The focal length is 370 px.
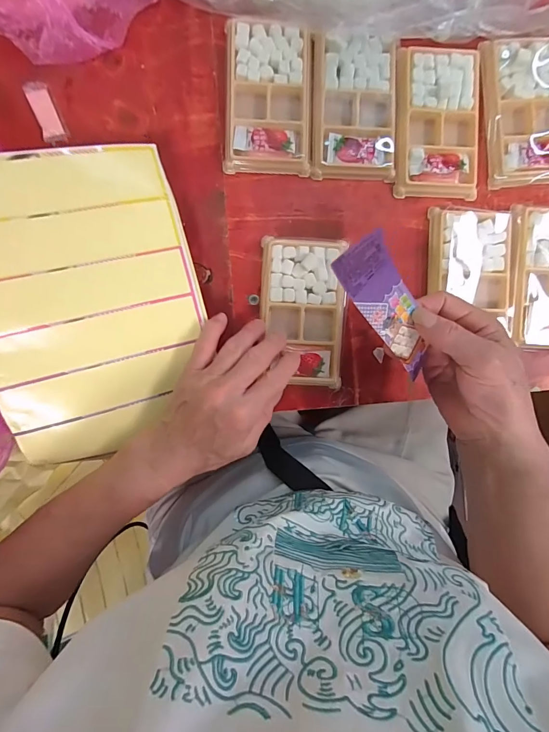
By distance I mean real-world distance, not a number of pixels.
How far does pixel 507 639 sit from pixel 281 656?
0.125 m

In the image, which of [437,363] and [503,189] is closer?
[437,363]

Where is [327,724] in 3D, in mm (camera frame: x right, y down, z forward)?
(23, 156, 163)

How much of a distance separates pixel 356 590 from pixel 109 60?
0.481 m

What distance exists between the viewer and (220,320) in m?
0.324

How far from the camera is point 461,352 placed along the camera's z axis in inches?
10.00

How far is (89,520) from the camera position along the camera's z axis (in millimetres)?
290

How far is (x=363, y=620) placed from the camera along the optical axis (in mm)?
215

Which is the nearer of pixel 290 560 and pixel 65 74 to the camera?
pixel 290 560

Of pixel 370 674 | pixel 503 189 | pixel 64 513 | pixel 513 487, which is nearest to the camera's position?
pixel 370 674

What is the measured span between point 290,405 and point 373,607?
0.572 ft

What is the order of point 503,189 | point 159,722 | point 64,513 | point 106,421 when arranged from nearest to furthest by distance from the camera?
point 159,722 → point 64,513 → point 106,421 → point 503,189

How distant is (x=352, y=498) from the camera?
320 mm

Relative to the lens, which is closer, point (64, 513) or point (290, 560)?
point (290, 560)

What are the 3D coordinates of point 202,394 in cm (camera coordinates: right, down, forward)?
(-5.6, 2.2, 29.1)

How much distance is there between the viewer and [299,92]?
0.348 meters

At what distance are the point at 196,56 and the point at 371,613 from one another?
47.3 cm

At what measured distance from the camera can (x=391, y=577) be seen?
23.9 centimetres

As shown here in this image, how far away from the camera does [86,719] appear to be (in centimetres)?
16.3

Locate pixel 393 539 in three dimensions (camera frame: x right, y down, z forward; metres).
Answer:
(0.095, 0.139, 0.300)

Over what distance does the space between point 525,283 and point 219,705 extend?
1.305 ft

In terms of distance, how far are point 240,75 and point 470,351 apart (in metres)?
0.317

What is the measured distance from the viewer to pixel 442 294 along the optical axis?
273 mm
